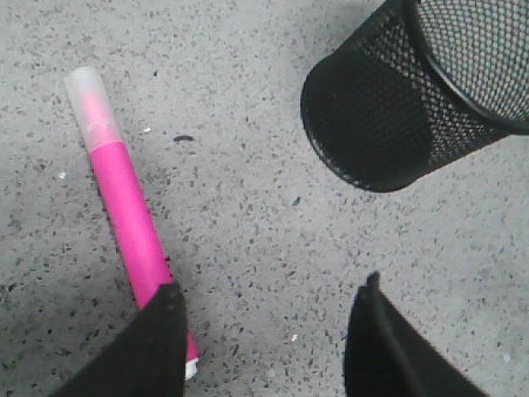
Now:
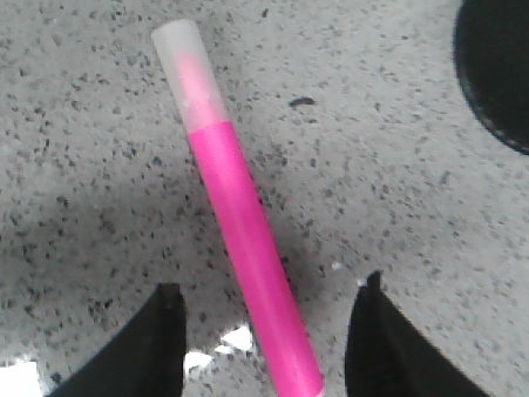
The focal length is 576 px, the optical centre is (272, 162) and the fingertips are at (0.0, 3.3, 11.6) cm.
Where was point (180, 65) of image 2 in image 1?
[85, 99]
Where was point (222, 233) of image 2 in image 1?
[114, 232]
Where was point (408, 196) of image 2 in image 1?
[269, 214]
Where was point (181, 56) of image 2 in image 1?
[86, 93]
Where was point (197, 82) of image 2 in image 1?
[98, 112]
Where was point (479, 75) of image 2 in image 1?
[318, 128]
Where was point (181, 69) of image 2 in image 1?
[85, 102]
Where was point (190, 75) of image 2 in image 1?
[93, 107]
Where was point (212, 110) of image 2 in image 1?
[110, 132]
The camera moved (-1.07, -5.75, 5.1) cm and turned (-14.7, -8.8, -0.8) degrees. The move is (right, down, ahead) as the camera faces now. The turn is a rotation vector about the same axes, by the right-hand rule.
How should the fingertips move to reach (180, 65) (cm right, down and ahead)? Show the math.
Same point in image 1: (85, 99)
Lens distortion: small
Corrected for the turn = (85, 99) rotated by (14.7, 8.8, 0.8) degrees = (173, -55)
Parallax in y = -55 - 65 = -120 px
Pixels from centre = -55 - 162 = -217 px
Depth = (focal length * move down - pixels from centre * move ahead) / parallax = (576 * (-5.75) - (-217) * 5.1) / (-120) = (-3312 - (-1106.7)) / (-120) = -2205.3 / (-120) = 18.4 cm
Right of the camera = (x - centre x) * depth / focal length = (180 - 272) * 18.4 / 576 = -2.9 cm
Down from the camera = (y - centre y) * depth / focal length = (65 - 162) * 18.4 / 576 = -3.1 cm
From the fingertips = (right, down, depth) - fingertips = (-2.9, -3.1, 18.4) - (0.0, 3.3, 11.6) = (-2.9, -6.4, 6.8) cm
Between the fingers? no
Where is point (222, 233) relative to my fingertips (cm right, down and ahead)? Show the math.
Same point in image 1: (114, 232)
Lens distortion: small
Corrected for the turn = (114, 232) rotated by (14.7, 8.8, 0.8) degrees = (206, 82)
Parallax in y = 82 - 233 = -151 px
Pixels from centre = 82 - 162 = -80 px
Depth = (focal length * move down - pixels from centre * move ahead) / parallax = (576 * (-5.75) - (-80) * 5.1) / (-151) = (-3312 - (-408)) / (-151) = -2904 / (-151) = 19.2 cm
Right of the camera = (x - centre x) * depth / focal length = (222 - 272) * 19.2 / 576 = -1.7 cm
Down from the camera = (y - centre y) * depth / focal length = (233 - 162) * 19.2 / 576 = 2.4 cm
From the fingertips = (right, down, depth) - fingertips = (-1.7, 2.4, 19.2) - (0.0, 3.3, 11.6) = (-1.7, -0.9, 7.6) cm
Between the fingers? no
